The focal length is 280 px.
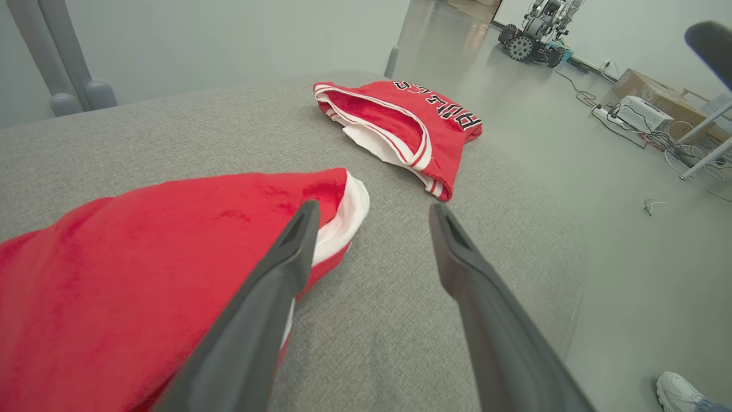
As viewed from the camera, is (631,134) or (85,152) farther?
(631,134)

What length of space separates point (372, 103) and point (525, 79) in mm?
1947

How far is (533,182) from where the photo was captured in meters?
0.386

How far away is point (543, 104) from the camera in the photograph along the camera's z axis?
1572 mm

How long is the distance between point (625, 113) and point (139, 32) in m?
2.257

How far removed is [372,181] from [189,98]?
235 millimetres

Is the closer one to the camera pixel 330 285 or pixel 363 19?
pixel 330 285

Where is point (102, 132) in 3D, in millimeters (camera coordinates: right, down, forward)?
(-235, -56, 238)

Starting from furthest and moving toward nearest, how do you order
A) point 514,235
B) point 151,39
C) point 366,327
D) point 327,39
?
1. point 327,39
2. point 151,39
3. point 514,235
4. point 366,327

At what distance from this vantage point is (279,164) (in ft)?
0.839

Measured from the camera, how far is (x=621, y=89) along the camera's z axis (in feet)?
6.775

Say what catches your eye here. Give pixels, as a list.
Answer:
- garment (143,257)

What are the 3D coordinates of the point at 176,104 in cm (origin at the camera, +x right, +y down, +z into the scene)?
(-20.9, -10.0, 30.1)

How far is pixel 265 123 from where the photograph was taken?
0.979ft

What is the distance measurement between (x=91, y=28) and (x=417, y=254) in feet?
2.047

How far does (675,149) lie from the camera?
1.456 m

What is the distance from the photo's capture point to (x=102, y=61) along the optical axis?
1.530ft

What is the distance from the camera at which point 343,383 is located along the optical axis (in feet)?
0.509
